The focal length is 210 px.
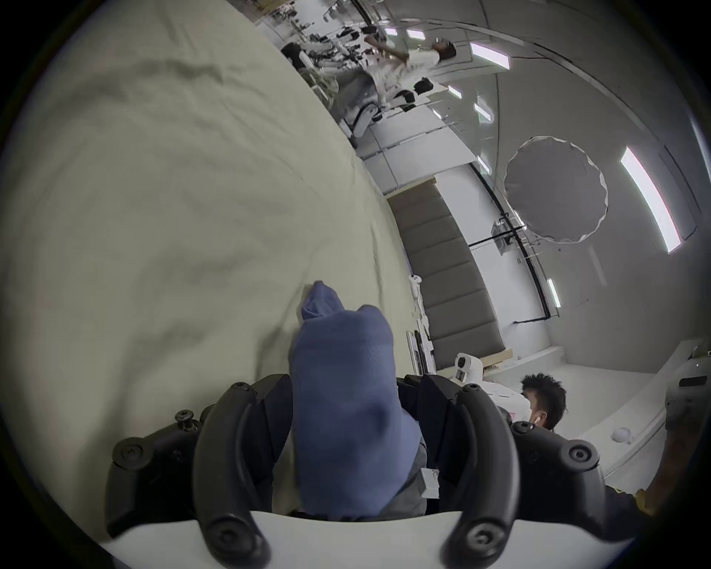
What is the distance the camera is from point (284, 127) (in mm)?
267

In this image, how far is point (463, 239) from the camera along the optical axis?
104.6 cm

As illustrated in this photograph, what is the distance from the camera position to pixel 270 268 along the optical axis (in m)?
0.16

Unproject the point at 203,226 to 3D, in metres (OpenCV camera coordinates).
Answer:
(-0.098, -0.038, 0.109)

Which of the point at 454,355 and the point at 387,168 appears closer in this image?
the point at 454,355

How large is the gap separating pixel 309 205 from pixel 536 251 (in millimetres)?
7452

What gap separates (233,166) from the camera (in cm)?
14.7

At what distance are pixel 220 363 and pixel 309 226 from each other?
19.2cm

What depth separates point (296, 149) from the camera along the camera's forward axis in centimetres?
28.4

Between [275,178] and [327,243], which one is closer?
[275,178]

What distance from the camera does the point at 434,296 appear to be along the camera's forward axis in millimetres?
1019

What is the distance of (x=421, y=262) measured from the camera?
1.10 m

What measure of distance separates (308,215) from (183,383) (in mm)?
231

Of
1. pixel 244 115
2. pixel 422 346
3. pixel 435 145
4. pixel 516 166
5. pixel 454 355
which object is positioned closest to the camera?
pixel 244 115

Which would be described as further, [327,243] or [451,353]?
[451,353]

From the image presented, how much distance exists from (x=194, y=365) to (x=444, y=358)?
1.01 m

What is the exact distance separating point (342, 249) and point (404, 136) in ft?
12.29

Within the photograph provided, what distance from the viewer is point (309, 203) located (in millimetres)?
267

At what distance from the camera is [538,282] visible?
470.7 cm

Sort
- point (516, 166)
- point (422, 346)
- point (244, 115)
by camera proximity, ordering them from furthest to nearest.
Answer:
point (516, 166)
point (422, 346)
point (244, 115)

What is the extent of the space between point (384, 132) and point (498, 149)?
6498 mm

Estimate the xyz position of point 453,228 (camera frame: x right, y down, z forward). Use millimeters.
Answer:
(552, -323, 1079)

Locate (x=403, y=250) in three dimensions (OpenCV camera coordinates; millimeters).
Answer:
(249, -183, 1087)
